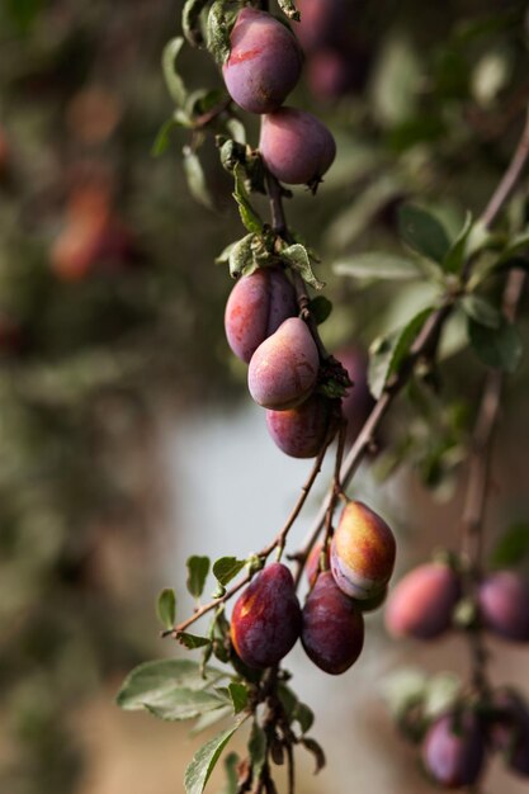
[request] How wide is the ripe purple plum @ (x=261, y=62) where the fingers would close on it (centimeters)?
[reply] 2.9 cm
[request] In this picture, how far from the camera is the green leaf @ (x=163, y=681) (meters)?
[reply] 0.637 m
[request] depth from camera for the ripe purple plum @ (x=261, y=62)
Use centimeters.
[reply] 54.9 cm
